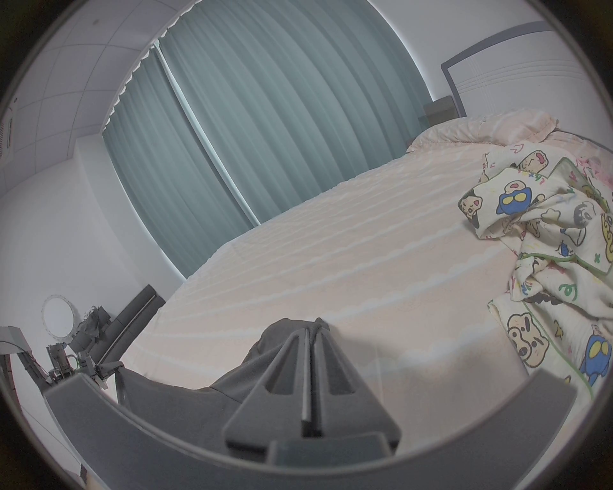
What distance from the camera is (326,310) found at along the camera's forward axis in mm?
216

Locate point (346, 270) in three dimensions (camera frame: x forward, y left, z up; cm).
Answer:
(26.7, -6.6, -4.3)

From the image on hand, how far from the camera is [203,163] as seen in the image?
4.165 feet

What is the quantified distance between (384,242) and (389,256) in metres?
0.04

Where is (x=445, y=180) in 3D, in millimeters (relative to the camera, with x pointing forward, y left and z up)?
(323, -351, 162)

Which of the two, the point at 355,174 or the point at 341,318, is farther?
the point at 355,174

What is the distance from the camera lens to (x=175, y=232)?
168.4 cm

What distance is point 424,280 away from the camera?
17.0 cm

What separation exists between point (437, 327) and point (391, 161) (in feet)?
3.05

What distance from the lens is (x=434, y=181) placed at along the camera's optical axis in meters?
0.35

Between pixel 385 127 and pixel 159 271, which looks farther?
pixel 159 271

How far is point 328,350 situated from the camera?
0.07 metres

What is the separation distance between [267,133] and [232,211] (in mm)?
767

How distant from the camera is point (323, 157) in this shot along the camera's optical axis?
1169mm

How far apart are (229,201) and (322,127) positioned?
1024 mm

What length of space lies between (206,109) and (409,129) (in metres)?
1.67

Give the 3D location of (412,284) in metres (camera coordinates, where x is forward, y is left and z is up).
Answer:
(0.176, -0.128, -0.047)

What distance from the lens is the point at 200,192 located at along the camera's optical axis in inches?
55.61

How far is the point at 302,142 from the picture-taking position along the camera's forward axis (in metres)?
1.13

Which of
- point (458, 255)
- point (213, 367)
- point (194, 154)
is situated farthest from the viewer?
point (194, 154)

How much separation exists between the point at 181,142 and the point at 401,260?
6.220 feet

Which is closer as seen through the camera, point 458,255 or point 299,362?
point 299,362

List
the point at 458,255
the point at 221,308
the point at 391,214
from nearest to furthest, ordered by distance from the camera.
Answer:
the point at 458,255 < the point at 391,214 < the point at 221,308
